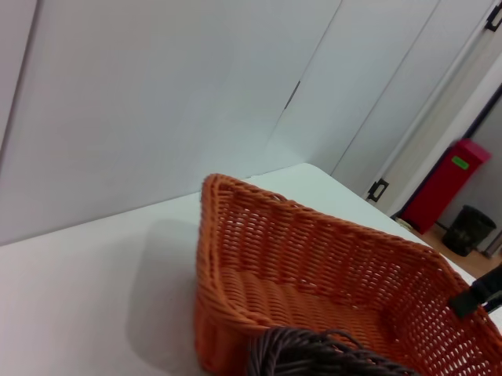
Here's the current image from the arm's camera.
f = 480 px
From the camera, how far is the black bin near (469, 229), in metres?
3.088m

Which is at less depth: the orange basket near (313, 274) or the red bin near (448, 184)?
the orange basket

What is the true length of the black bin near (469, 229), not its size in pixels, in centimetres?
31.3cm

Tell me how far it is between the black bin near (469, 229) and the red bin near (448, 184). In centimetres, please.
35.5cm

